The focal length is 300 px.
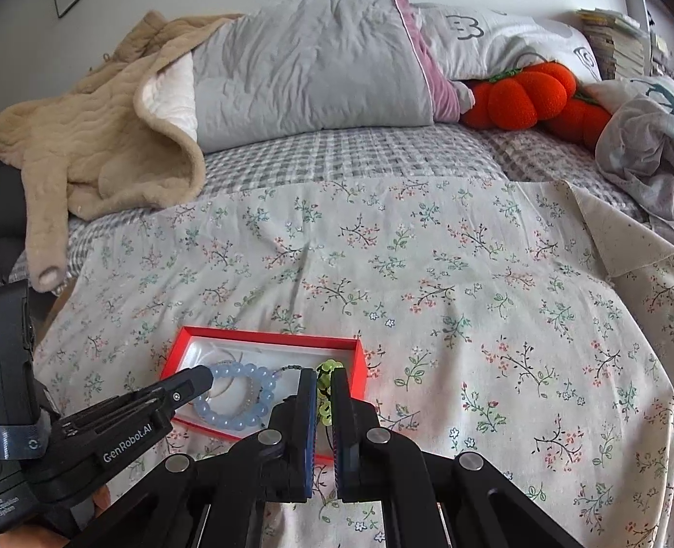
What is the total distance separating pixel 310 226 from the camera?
44.0 cm

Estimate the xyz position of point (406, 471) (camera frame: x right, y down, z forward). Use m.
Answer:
(0.017, 0.047, 0.060)

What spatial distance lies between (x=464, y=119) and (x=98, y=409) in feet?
2.720

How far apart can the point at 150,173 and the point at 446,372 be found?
2.614 ft

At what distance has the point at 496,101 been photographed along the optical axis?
1.807 ft

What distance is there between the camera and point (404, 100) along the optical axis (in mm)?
566

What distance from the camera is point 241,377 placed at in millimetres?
245

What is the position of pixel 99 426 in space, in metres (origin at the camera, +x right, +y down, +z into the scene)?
(-0.112, 0.069, 0.095)

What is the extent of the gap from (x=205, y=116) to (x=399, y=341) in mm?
718

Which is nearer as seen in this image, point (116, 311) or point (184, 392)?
point (184, 392)

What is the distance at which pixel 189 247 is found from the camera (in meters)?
0.479

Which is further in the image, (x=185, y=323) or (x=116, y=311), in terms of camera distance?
(x=116, y=311)

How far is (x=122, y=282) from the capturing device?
458 millimetres

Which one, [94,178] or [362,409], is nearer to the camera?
[362,409]

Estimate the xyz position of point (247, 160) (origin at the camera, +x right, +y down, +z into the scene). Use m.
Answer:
(-0.196, -0.255, 0.616)

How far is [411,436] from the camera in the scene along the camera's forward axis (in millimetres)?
213

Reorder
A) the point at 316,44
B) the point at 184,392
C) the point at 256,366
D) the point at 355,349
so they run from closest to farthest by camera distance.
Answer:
1. the point at 184,392
2. the point at 355,349
3. the point at 256,366
4. the point at 316,44

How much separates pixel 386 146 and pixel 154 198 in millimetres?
471

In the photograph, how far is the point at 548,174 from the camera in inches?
16.44

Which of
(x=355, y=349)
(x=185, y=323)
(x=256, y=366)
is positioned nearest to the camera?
(x=355, y=349)

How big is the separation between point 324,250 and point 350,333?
0.158m

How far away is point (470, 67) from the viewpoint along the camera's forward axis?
0.573 m

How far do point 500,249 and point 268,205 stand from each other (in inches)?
13.81
